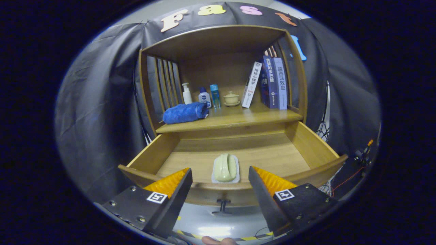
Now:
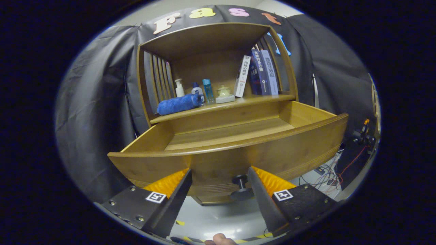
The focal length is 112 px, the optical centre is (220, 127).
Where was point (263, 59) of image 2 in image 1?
[275, 68]
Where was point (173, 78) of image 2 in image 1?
[181, 80]
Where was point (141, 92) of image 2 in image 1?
[145, 103]
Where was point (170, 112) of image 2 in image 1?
[174, 122]
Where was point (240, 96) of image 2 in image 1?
[247, 107]
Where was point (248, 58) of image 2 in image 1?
[259, 65]
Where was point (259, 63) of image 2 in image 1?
[270, 72]
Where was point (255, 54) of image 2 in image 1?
[267, 62]
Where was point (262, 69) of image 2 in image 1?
[273, 79]
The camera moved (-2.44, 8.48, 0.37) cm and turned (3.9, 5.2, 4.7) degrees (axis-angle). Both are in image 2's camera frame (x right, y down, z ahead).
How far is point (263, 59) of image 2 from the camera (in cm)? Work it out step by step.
In image 1: (275, 68)
Lens distortion: too large to triangulate
Estimated depth ≈ 37.4 cm
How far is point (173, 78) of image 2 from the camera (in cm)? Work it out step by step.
In image 1: (181, 80)
Lens distortion: too large to triangulate
Estimated depth ≈ 58.9 cm
